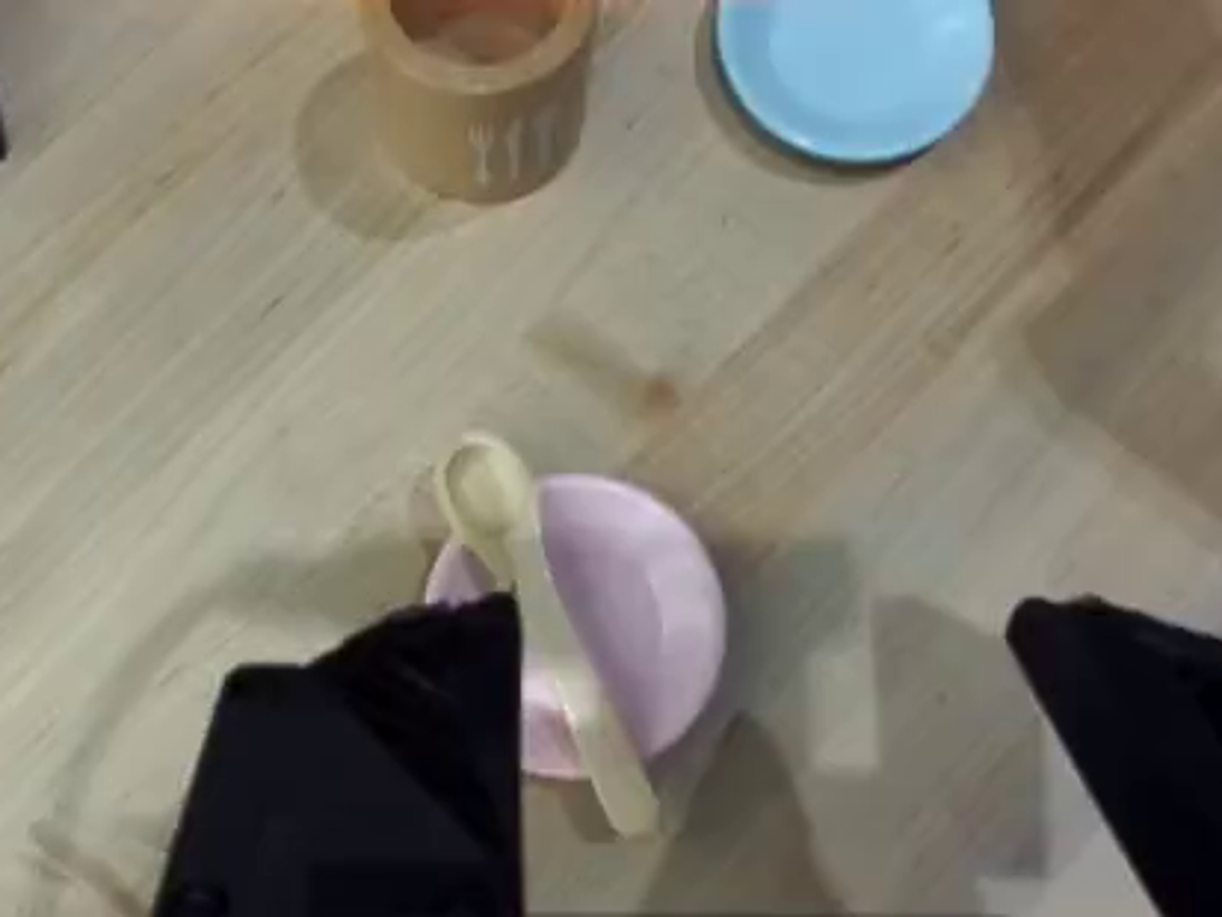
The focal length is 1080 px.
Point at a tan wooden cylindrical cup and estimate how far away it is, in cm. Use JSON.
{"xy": [483, 105], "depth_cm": 26.1}
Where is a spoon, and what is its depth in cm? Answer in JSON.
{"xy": [483, 483], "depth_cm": 28.3}
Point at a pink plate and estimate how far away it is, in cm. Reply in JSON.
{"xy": [634, 575], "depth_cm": 29.0}
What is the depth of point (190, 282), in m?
0.304
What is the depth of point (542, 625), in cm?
27.4
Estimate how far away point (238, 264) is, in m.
0.306
